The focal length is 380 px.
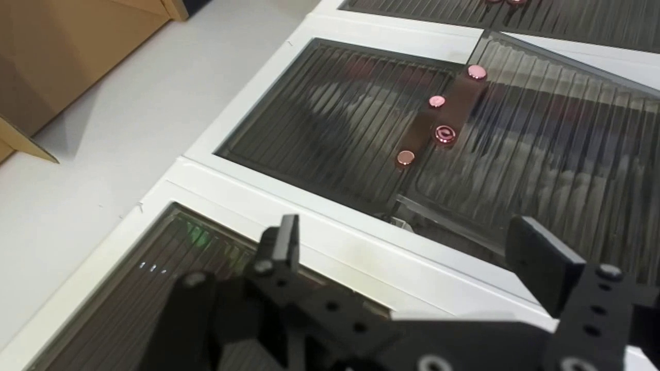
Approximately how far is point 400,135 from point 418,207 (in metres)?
0.080

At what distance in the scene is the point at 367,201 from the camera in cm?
31.3

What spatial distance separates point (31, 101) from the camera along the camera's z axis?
0.888 metres

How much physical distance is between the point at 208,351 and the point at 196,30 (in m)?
1.213

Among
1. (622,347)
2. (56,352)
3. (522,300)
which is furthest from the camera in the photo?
(56,352)

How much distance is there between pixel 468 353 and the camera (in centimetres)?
8.5

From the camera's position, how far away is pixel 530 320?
23.6cm

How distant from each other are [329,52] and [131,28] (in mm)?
866

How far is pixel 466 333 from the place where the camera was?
92 mm

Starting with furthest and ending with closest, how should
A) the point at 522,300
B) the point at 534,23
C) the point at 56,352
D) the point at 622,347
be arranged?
the point at 534,23 → the point at 56,352 → the point at 522,300 → the point at 622,347

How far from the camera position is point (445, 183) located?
0.314 m

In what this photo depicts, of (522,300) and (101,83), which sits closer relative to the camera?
(522,300)

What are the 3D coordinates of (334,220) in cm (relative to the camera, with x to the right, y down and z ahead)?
(0.3, 2.7, 30.2)

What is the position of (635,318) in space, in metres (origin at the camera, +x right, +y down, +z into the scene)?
(0.091, 0.039, 0.113)

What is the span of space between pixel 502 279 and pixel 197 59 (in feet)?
3.306

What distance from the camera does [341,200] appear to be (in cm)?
31.8

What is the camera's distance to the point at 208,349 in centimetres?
8.7

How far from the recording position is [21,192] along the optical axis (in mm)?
821

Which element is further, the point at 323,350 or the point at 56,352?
the point at 56,352

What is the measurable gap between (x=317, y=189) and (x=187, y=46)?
3.105 ft

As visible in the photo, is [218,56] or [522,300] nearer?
[522,300]

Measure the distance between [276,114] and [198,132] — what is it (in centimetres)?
52.0

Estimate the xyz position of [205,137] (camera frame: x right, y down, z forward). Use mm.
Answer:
(-132, -52, 400)
